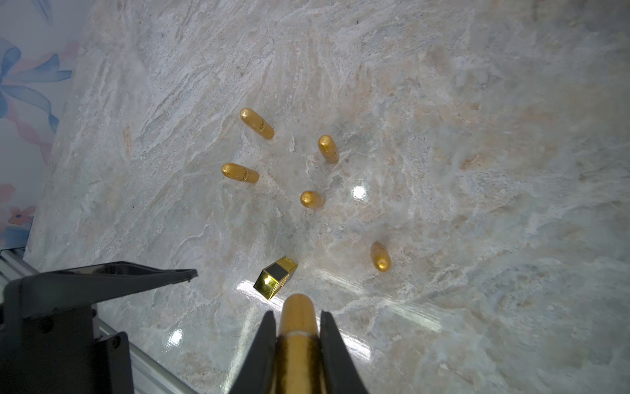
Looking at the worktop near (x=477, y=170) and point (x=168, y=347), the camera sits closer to the worktop near (x=477, y=170).
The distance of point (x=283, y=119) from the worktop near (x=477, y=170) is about 25.1 centimeters.
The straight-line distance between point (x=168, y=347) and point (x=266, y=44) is 46.9 centimeters.
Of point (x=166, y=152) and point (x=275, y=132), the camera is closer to point (x=275, y=132).
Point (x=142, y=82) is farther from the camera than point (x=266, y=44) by 6.4 centimeters.
